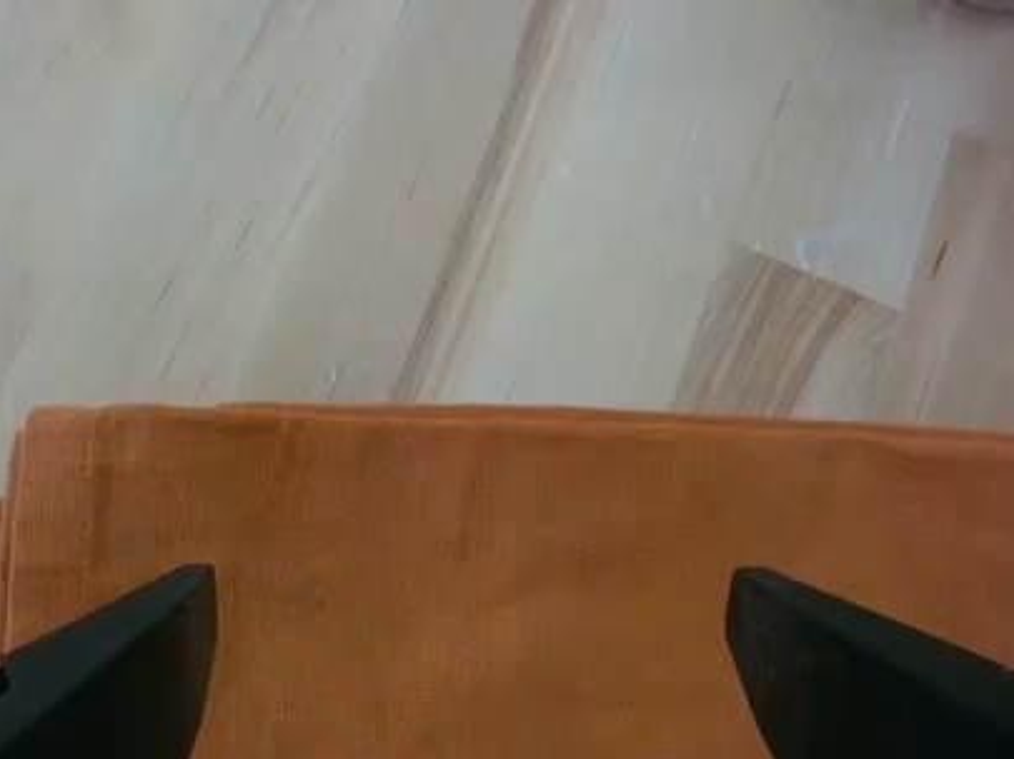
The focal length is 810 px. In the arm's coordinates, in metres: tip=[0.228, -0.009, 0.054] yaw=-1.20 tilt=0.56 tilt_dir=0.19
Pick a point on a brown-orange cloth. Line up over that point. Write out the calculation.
Brown-orange cloth: at (481, 740)
Going straight down, the gripper lands at: (427, 606)
Gap right in the image ≈ 0.010 m
Gap up in the image ≈ -0.026 m
Image right, in the arm's axes = (cos(yaw), sin(yaw)) = (cos(-1.20), sin(-1.20)) = (0.362, -0.932)
Image up, in the arm's axes = (-sin(yaw), cos(yaw)) = (0.932, 0.362)
Move = gap right × image right + gap up × image up = 0.010 × (0.362, -0.932) + (-0.026) × (0.932, 0.362) = (-0.021, -0.019) m
Goal = tip + move = (0.228, -0.009) + (-0.021, -0.019) = (0.207, -0.028) m
Length of the move = √((-0.021)² + (-0.019)²) = 0.028 m
Lined up before moving (within 0.02 m)? 0.028 ≥ 0.02, so no
